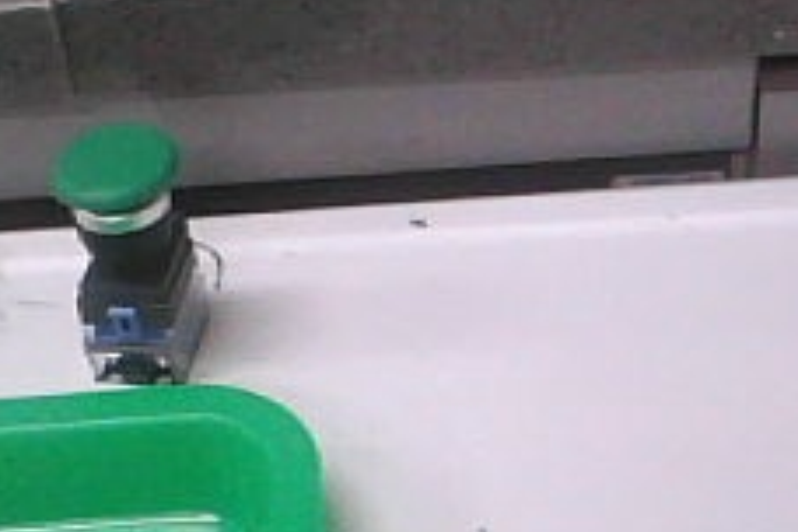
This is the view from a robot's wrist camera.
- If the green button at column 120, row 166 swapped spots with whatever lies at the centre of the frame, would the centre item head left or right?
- left
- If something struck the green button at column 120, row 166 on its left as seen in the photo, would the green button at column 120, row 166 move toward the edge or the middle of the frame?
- the middle
